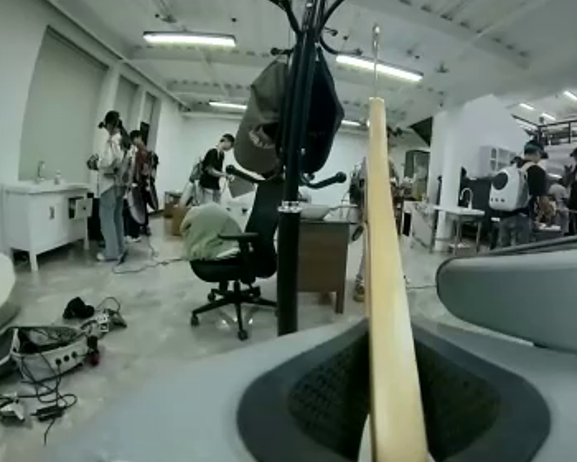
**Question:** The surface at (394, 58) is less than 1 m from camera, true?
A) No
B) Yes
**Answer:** A

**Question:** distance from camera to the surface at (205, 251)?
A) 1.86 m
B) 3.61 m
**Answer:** A

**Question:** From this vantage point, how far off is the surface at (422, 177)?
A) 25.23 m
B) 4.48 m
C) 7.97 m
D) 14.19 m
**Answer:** B

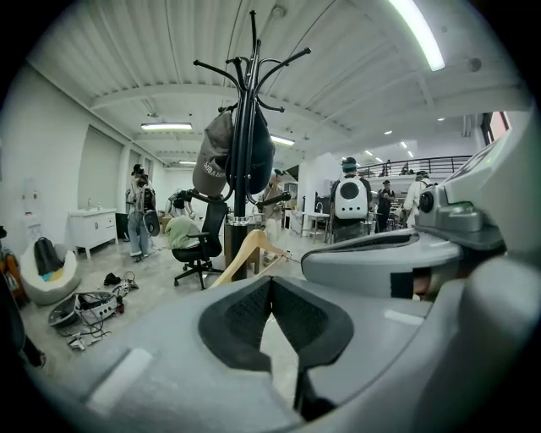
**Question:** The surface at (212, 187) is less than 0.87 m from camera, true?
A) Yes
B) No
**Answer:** A

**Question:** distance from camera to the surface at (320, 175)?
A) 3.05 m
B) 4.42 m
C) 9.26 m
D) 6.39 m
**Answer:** B

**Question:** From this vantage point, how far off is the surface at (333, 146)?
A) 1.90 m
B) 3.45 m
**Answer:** B

